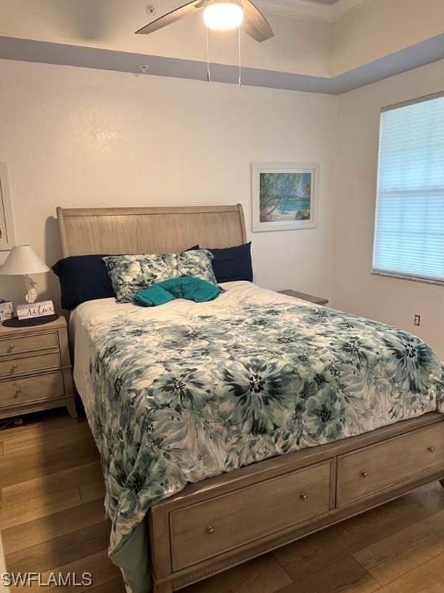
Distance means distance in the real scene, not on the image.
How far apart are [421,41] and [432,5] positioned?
0.20 meters

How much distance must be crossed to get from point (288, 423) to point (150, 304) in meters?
1.39

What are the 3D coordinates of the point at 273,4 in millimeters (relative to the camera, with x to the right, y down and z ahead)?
(407, -2290, 3255)

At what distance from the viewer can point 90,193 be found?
10.9ft

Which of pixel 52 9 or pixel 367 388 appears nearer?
pixel 367 388

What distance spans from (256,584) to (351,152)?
3817 mm

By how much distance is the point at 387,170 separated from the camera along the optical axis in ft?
12.5

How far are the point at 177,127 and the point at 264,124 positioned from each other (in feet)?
2.87

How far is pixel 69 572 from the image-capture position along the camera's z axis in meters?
1.68

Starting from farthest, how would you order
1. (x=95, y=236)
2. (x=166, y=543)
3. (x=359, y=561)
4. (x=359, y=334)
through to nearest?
(x=95, y=236), (x=359, y=334), (x=359, y=561), (x=166, y=543)

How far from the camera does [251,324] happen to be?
2.28 meters

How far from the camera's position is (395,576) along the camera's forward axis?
1641 mm

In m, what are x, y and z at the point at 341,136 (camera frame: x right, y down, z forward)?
(1.23, -1.65, 4.29)

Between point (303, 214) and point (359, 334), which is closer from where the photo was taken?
point (359, 334)

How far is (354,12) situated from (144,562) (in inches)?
156

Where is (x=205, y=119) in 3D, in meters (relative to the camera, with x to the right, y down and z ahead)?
(-0.14, -1.55, 3.64)

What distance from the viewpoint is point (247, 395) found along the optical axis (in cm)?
160

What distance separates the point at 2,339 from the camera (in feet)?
8.72

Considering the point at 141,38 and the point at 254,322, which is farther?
the point at 141,38

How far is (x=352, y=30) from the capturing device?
337 cm

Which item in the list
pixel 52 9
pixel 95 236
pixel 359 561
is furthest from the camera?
pixel 95 236

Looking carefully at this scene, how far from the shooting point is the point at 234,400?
5.15 feet

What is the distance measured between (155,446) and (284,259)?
3.10 meters
